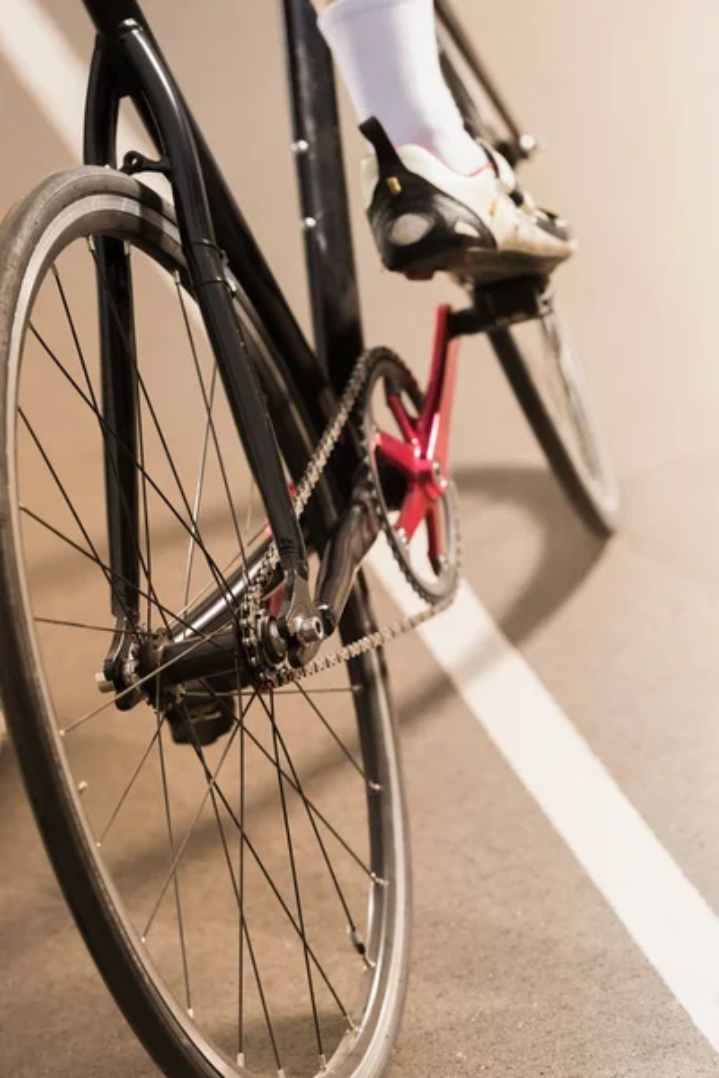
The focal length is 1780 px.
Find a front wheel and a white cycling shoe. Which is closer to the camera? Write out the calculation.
Front wheel: pixel (561, 415), depth: about 218.9 cm
White cycling shoe: pixel (455, 216), depth: about 153.5 cm
Comparison: 153.5 < 218.9
Closer: white cycling shoe
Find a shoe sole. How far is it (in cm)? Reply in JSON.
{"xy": [482, 266], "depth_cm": 164.8}
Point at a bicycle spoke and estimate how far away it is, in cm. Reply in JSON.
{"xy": [241, 877], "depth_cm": 148.1}
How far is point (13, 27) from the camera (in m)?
2.255
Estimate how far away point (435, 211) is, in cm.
152.3
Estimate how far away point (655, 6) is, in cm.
265.8
